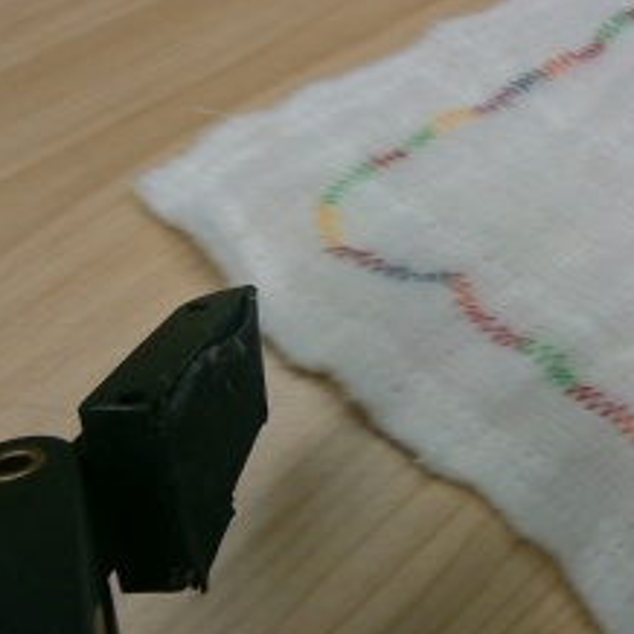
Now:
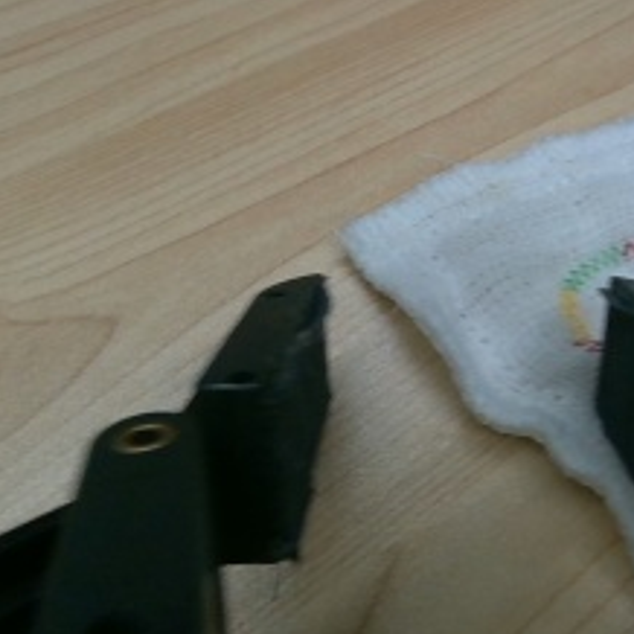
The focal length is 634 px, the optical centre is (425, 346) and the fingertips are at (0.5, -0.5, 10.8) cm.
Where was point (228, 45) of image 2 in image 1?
[30, 25]
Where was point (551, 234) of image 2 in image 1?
[310, 159]
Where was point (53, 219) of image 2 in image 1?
out of view
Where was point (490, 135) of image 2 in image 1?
[262, 81]
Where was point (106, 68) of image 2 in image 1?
out of view
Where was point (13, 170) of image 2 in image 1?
out of view
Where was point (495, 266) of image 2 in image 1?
[265, 192]
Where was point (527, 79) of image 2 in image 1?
[294, 37]
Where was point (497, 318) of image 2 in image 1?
[268, 235]
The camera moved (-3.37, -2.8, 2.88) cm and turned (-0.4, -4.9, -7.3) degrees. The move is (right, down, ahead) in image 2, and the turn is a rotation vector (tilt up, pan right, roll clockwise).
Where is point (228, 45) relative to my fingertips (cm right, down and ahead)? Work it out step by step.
Match in image 1: (30, 25)
Lens distortion: small
Corrected for the turn = (30, 25) rotated by (0.4, 4.9, 7.3) degrees = (142, -8)
Parallax in x = 142 - 228 = -86 px
Pixels from centre = 142 - 425 = -283 px
Depth = (focal length × move right - pixels from centre × move ahead) / parallax = (634 × (-3.37) - (-283) × 2.88) / (-86) = (-2136.58 - (-815.04)) / (-86) = -1321.54 / (-86) = 15.4 cm
Right of the camera = (x - centre x) × depth / focal length = (228 - 425) × 15.4 / 634 = -4.8 cm
Down from the camera = (y - centre y) × depth / focal length = (45 - 346) × 15.4 / 634 = -7.3 cm
From the fingertips = (right, down, depth) - fingertips = (-4.8, -7.3, 15.4) - (0.5, -0.5, 10.8) = (-5.3, -6.8, 4.6) cm
Would the fingertips close on that exact spot? no
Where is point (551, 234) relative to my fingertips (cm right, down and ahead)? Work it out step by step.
Match in image 1: (310, 159)
Lens distortion: small
Corrected for the turn = (310, 159) rotated by (0.4, 4.9, 7.3) degrees = (390, 147)
Parallax in x = 390 - 551 = -161 px
Pixels from centre = 390 - 425 = -35 px
Depth = (focal length × move right - pixels from centre × move ahead) / parallax = (634 × (-3.37) - (-35) × 2.88) / (-161) = (-2136.58 - (-100.8)) / (-161) = -2035.78 / (-161) = 12.6 cm
Right of the camera = (x - centre x) × depth / focal length = (551 - 425) × 12.6 / 634 = 2.5 cm
Down from the camera = (y - centre y) × depth / focal length = (234 - 346) × 12.6 / 634 = -2.2 cm
From the fingertips = (right, down, depth) - fingertips = (2.5, -2.2, 12.6) - (0.5, -0.5, 10.8) = (2.0, -1.7, 1.8) cm
Would the fingertips close on that exact spot? no
